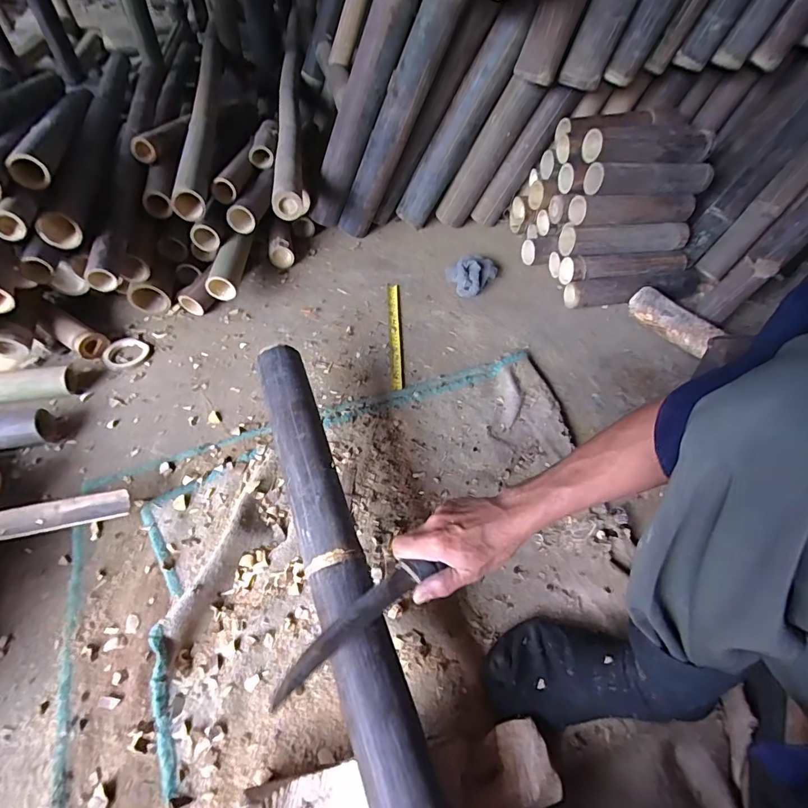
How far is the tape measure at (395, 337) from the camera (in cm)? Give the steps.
Edges: (393, 284), (398, 390)
True span ~ 21.3 cm
Apparent span = sqrt((398 - 393)**2 + (390 - 284)**2) = 106 px
Focal length ~ 450 px
Depth = focal length * true span / apparent span = 450 * 21.3 / 106 = 90.4 cm
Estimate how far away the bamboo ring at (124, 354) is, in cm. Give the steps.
Edges: (101, 358), (152, 348)
True span ~ 9.7 cm
Apparent span = sqrt((152 - 101)**2 + (358 - 348)**2) = 52 px
Depth = focal length * true span / apparent span = 450 * 9.7 / 52 = 83.9 cm
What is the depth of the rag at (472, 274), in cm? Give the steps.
Edges: (456, 293), (494, 261)
True span ~ 10.9 cm
Apparent span = sqrt((494 - 456)**2 + (293 - 261)**2) = 50 px
Depth = focal length * true span / apparent span = 450 * 10.9 / 50 = 98.1 cm
